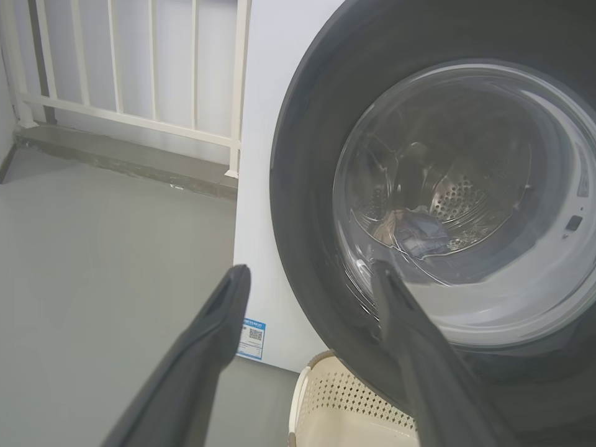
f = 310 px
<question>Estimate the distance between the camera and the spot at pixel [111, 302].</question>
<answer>approx. 76.6 centimeters</answer>
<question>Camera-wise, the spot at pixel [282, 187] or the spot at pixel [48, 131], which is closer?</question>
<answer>the spot at pixel [282, 187]</answer>
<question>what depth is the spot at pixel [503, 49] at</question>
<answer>approx. 29.5 centimeters</answer>
